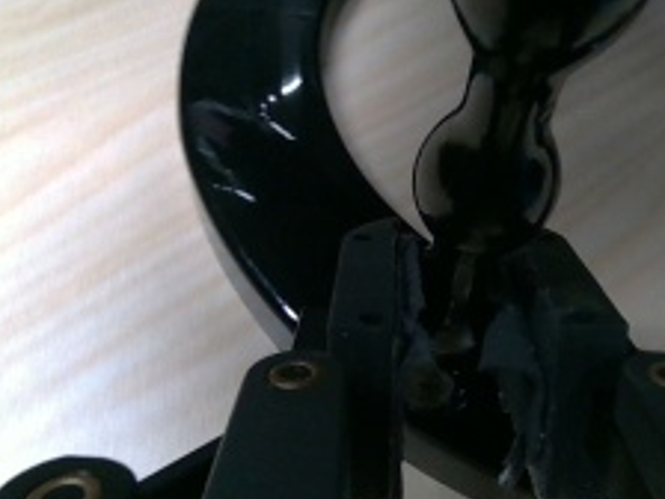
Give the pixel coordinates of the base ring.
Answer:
(244, 138)

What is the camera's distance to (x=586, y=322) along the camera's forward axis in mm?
77

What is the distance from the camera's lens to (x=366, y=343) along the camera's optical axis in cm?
7.9

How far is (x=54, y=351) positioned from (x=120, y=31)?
0.350 feet

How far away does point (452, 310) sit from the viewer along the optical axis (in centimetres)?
10.2

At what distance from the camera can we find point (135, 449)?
136 mm

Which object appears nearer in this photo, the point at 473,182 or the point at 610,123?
the point at 473,182

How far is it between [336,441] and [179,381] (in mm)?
89

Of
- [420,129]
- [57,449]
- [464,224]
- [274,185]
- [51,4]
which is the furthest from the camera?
[51,4]

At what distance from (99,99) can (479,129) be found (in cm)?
13.5

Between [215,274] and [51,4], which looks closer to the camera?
[215,274]

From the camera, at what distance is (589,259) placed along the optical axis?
0.16 m

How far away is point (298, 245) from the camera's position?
0.14 metres

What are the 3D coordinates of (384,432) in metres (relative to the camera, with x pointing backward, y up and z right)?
(-0.078, -0.022, 0.006)

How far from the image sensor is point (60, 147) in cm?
18.0

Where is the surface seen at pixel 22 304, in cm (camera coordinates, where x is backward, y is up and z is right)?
(-15.5, -1.3, -7.0)

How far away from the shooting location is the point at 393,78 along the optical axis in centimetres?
19.2

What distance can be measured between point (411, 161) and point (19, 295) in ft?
0.33
